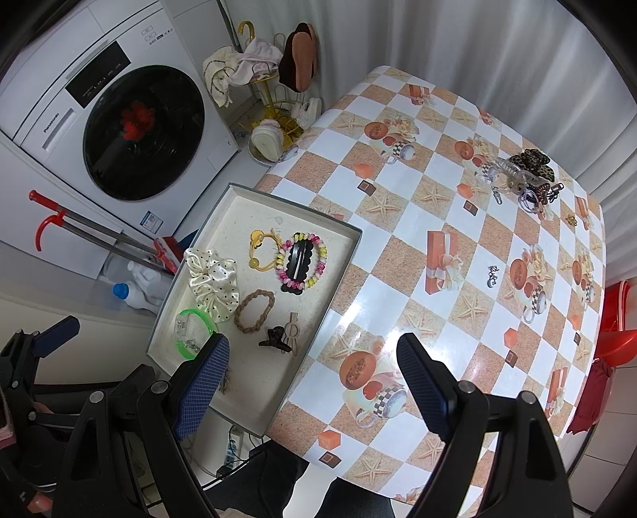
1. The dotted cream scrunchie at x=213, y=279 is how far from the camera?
29.2 centimeters
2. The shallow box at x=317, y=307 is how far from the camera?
31.2 centimeters
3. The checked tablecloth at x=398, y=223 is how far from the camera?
33.4 centimeters
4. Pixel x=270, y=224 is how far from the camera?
34.5 centimeters
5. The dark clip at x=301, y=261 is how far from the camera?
32.2 centimeters
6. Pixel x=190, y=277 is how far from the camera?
33.8 centimeters
